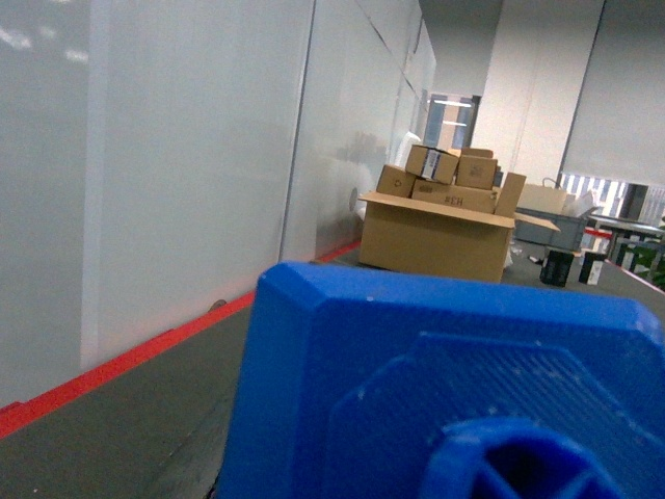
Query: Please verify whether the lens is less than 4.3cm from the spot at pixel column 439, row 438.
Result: no
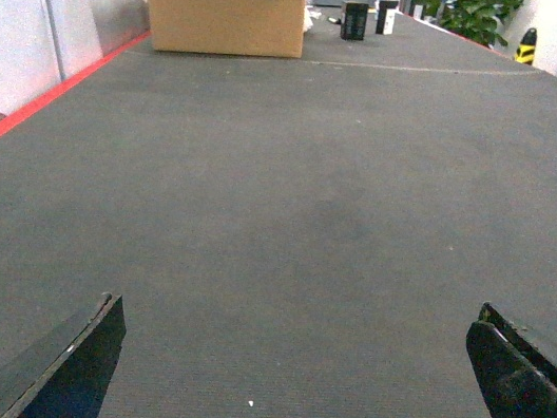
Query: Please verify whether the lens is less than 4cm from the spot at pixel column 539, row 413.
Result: no
